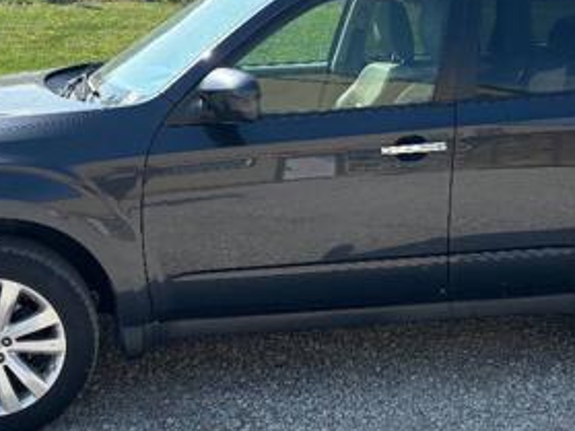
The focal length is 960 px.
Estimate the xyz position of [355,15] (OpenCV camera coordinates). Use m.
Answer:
(0.28, -0.82, 3.88)

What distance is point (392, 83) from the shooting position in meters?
3.84

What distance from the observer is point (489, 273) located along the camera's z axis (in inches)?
156

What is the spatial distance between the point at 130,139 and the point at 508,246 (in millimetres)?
1594

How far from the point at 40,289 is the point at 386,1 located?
1.78 metres

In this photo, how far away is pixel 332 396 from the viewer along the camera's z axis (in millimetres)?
4043

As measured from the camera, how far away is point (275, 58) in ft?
12.5

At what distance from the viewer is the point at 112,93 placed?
3.99 metres

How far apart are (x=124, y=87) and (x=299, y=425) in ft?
5.07

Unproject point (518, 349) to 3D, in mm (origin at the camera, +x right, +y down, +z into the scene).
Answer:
(1083, 626, 4496)

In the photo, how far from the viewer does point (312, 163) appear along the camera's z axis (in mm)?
3697

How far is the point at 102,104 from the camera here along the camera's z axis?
3.84 m

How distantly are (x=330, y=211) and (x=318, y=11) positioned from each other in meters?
0.81

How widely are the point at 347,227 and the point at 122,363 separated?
1.30 meters

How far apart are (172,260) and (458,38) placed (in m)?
1.46

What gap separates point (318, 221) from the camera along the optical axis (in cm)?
377

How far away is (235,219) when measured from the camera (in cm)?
372

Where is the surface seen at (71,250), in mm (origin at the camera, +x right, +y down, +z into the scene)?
(-831, 132, 3759)
